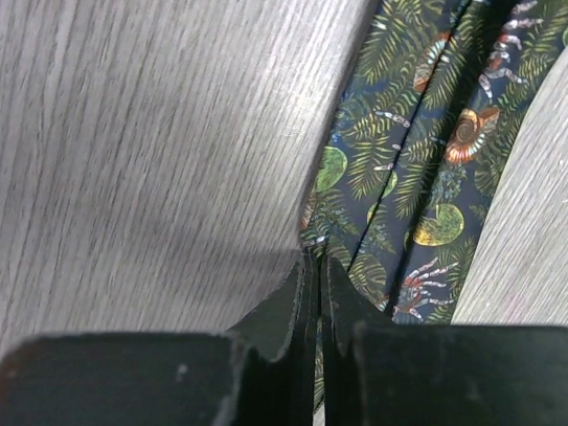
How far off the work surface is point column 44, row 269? approximately 0.0 centimetres
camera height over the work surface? approximately 13.1 centimetres
